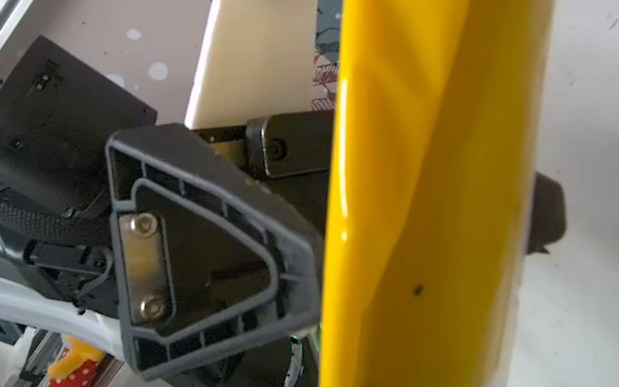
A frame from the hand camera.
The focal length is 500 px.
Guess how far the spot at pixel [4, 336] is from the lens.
From where the picture was taken, the spot at pixel [4, 336] is about 1235 mm away.
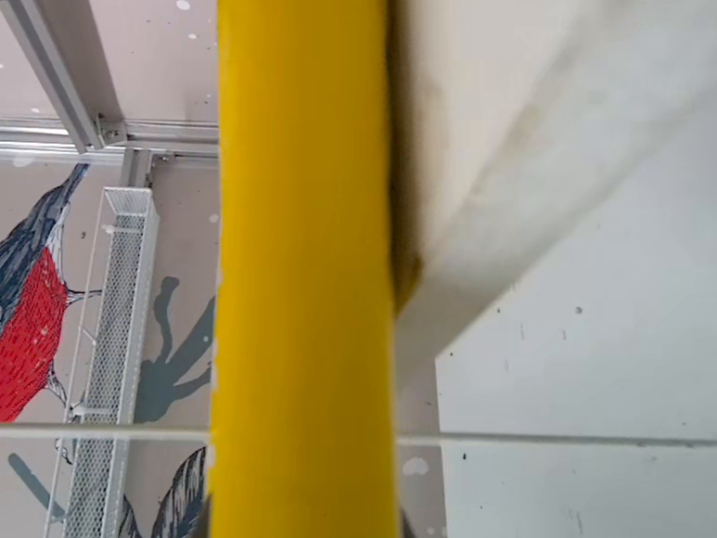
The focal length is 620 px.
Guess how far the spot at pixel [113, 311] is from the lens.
From where the picture was taken, the spot at pixel [113, 311] is about 684 mm away.
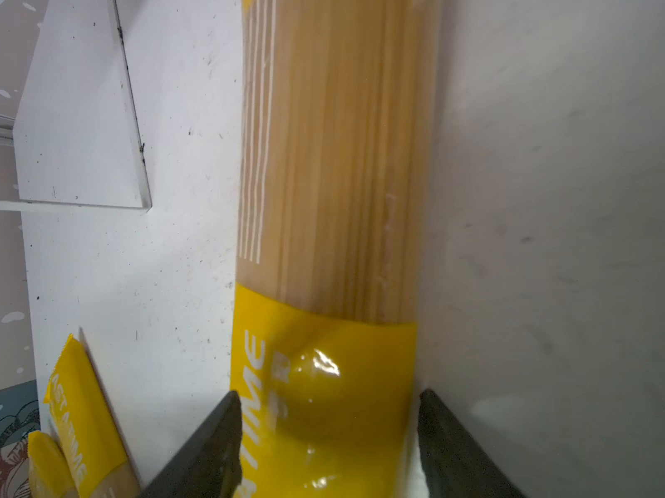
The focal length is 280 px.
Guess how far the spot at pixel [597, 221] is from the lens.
From where the picture was taken, the spot at pixel [597, 221] is about 71 mm away.
